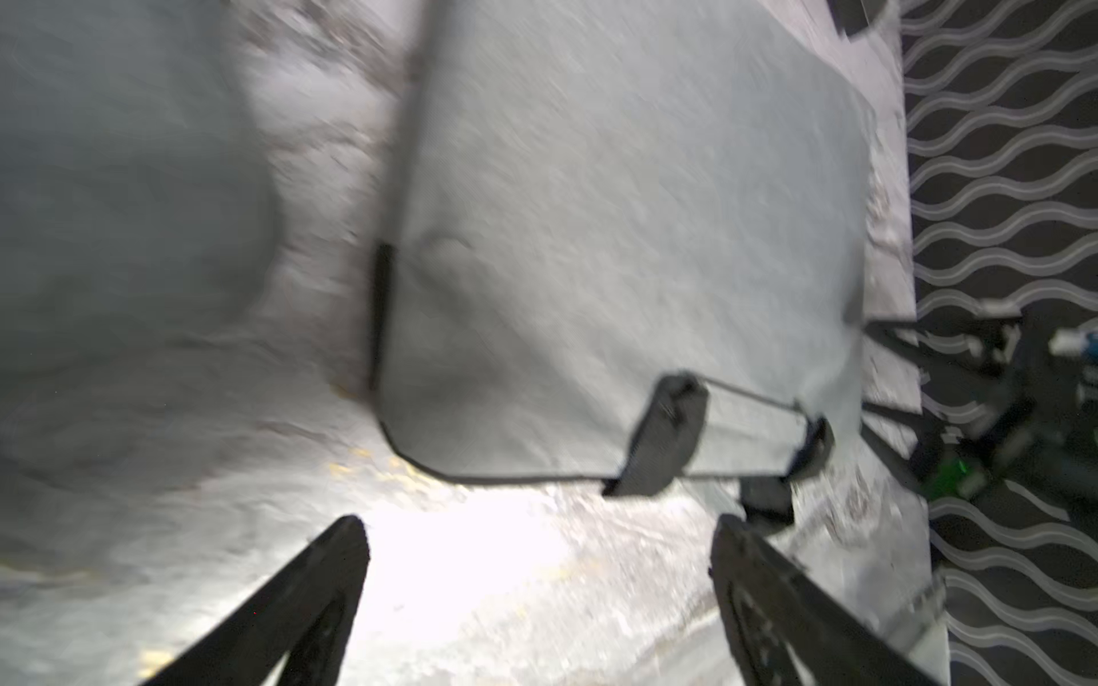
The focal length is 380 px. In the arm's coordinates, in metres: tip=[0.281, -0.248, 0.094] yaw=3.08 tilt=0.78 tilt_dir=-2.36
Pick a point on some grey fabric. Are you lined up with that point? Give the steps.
Grey fabric: at (631, 234)
Spot straight below the gripper: (458, 486)
Gap right in the picture ≈ 0.069 m
Gap up in the picture ≈ 0.096 m
Picture right, in the arm's axes = (cos(yaw), sin(yaw)) = (cos(3.08), sin(3.08)) = (-0.998, 0.062)
Picture up, in the arm's axes = (-sin(yaw), cos(yaw)) = (-0.062, -0.998)
Move = gap right · picture right + gap up · picture up = 0.069 · (-0.998, 0.062) + 0.096 · (-0.062, -0.998) = (-0.075, -0.092) m
Target = tip + move = (0.281, -0.248) + (-0.075, -0.092) = (0.206, -0.340) m
Distance to move = √((-0.075)² + (-0.092)²) = 0.119 m
Lined up (within 0.02 m)? 0.119 ≥ 0.02, so no
